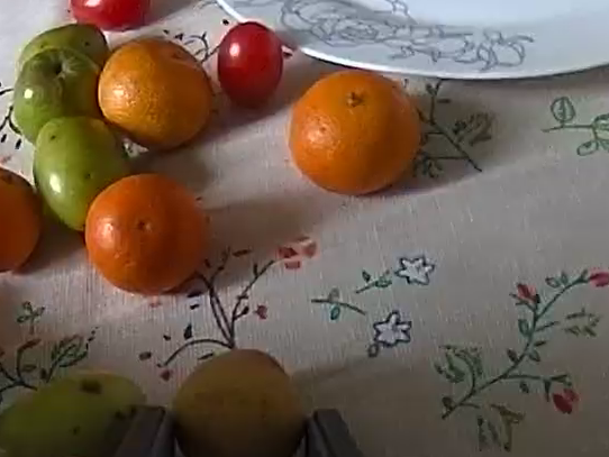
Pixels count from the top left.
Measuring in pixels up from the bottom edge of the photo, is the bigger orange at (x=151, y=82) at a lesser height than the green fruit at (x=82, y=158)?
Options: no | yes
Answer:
no
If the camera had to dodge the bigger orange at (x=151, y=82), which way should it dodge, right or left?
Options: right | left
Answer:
right
